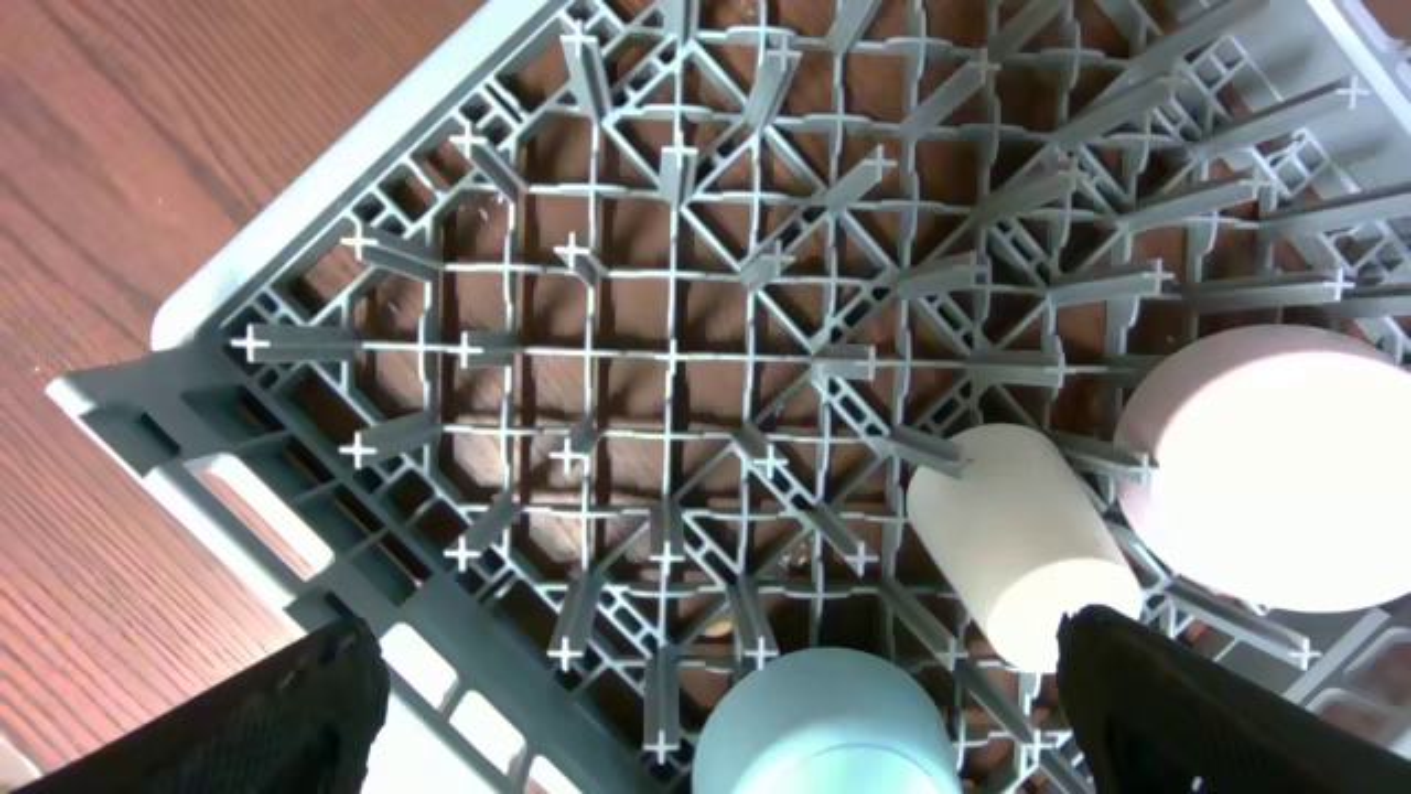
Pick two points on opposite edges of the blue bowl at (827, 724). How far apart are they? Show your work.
Actual size ≈ 10.0 cm
Edges: (708, 721), (942, 721)
Size in pixels = 942 − 708 = 234 px
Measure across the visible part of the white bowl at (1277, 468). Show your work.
Actual size ≈ 11.2 cm
Edges: (1263, 325), (1263, 605)
Size in pixels = 605 − 325 = 280 px
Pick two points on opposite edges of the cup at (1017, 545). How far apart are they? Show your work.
Actual size ≈ 6.8 cm
Edges: (953, 588), (1093, 495)
Size in pixels = √((1093 − 953)² + (588 − 495)²) = 168 px
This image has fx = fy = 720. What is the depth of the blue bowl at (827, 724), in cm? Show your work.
Distance from the camera = focal length × actual size ÷ size in pixels = 720 × 10.0 ÷ 234 = 30.8 cm
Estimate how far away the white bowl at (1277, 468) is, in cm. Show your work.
Distance from the camera = focal length × actual size ÷ size in pixels = 720 × 11.2 ÷ 280 = 28.8 cm
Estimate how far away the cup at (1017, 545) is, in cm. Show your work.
Distance from the camera = focal length × actual size ÷ size in pixels = 720 × 6.8 ÷ 168 = 29.1 cm
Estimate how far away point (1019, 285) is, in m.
0.351
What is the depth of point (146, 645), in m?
0.348
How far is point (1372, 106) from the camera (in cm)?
32.0
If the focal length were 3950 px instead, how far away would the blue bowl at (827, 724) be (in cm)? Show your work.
Distance from the camera = focal length × actual size ÷ size in pixels = 3950 × 10.0 ÷ 234 = 168.8 cm
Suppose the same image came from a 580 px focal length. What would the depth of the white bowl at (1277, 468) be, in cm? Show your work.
Distance from the camera = focal length × actual size ÷ size in pixels = 580 × 11.2 ÷ 280 = 23.2 cm
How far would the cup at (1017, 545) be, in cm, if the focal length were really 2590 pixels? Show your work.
Distance from the camera = focal length × actual size ÷ size in pixels = 2590 × 6.8 ÷ 168 = 104.8 cm
